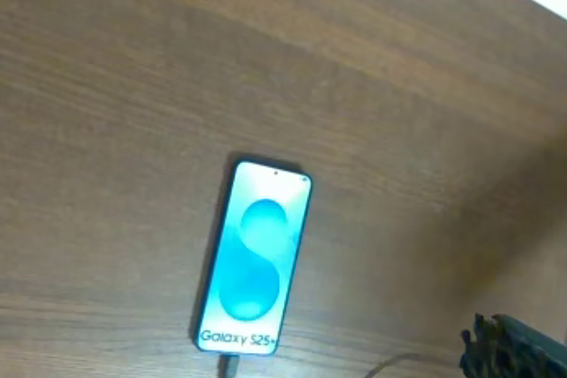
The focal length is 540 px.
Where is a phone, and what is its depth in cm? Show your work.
Location: (268, 198)
Edges: (233, 353), (275, 168)
Size in pixels = sqrt((275 - 233)^2 + (353 - 168)^2) = 190 px
Actual size: about 15.6 cm
Distance = focal length * actual size / size in pixels = 540 * 15.6 / 190 = 44.3 cm
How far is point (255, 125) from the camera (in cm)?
45.0
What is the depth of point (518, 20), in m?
0.58
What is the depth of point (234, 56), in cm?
43.9
